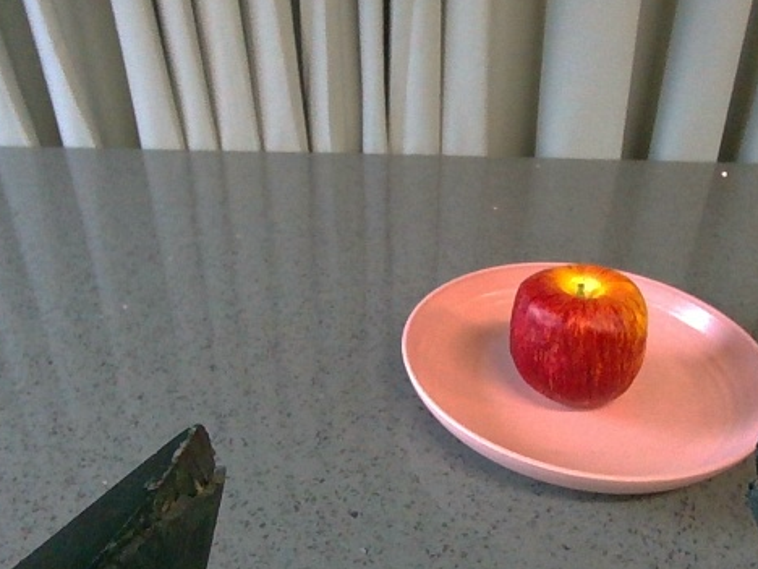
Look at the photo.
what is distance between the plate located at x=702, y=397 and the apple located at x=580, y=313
~97 mm

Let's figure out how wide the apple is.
66 mm, roughly.

